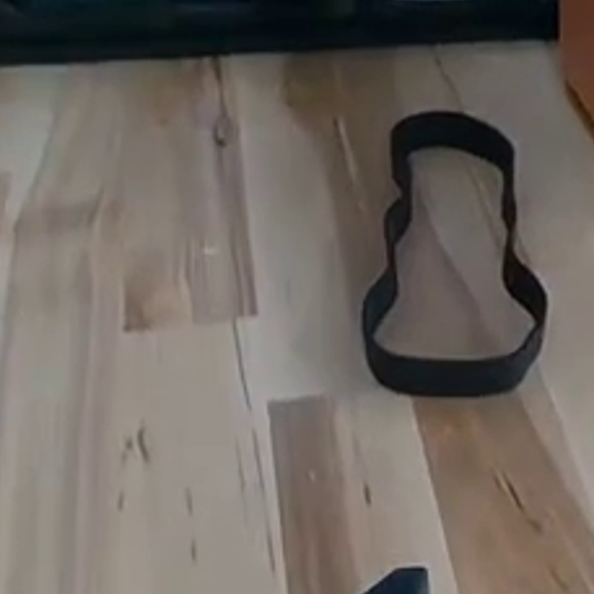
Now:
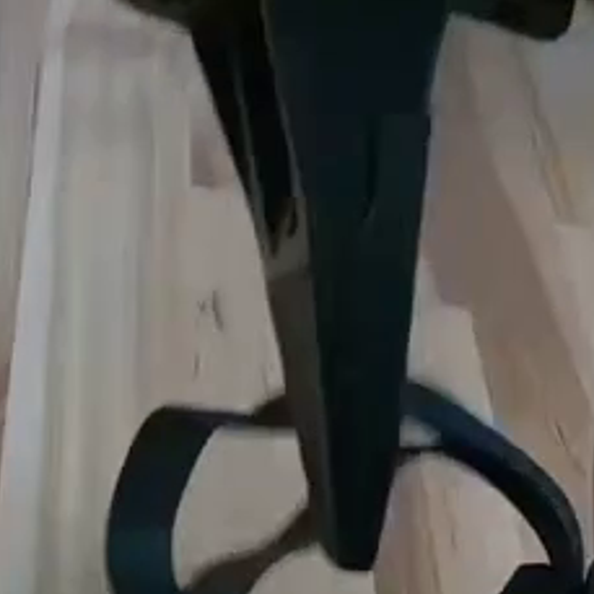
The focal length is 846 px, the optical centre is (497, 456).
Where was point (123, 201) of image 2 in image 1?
[58, 360]
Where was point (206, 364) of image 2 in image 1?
[129, 499]
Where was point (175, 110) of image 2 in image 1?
[112, 264]
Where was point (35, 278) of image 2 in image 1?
out of view
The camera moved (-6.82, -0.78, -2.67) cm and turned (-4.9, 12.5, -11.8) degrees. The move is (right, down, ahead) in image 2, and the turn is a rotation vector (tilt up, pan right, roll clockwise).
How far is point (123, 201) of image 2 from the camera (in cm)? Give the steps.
In image 1: (58, 360)
Lens distortion: small
Without the rotation = (58, 360) rotated by (4.9, -12.5, 11.8) degrees = (-178, 140)
Shift in x = -178 - 123 = -301 px
Pixels from centre = -178 - 497 = -675 px
Depth = (focal length * move right - pixels from centre * move ahead) / shift = (846 * (-6.82) - (-675) * (-2.67)) / (-301) = (-5769.72 - 1802.25) / (-301) = -7571.97 / (-301) = 25.2 cm
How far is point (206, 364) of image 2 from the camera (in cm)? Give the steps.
In image 1: (129, 499)
Lens distortion: small
Without the rotation = (129, 499) rotated by (4.9, -12.5, 11.8) degrees = (-112, 320)
Shift in x = -112 - 206 = -318 px
Pixels from centre = -112 - 497 = -609 px
Depth = (focal length * move right - pixels from centre * move ahead) / shift = (846 * (-6.82) - (-609) * (-2.67)) / (-318) = (-5769.72 - 1626.03) / (-318) = -7395.75 / (-318) = 23.3 cm
